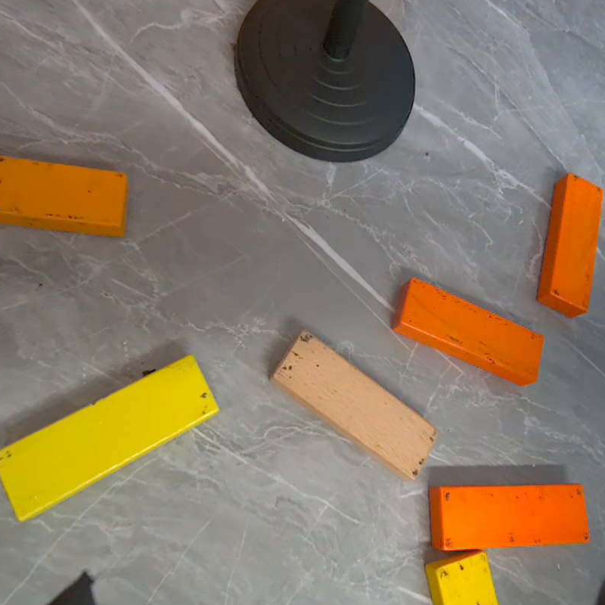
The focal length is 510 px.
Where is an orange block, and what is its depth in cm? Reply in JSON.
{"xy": [439, 321], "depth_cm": 28.8}
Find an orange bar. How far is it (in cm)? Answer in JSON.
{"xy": [565, 289], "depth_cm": 32.1}
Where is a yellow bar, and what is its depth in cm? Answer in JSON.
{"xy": [131, 421], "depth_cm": 22.9}
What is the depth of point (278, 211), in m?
0.292
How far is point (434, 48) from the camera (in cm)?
35.9
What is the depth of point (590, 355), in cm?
33.0
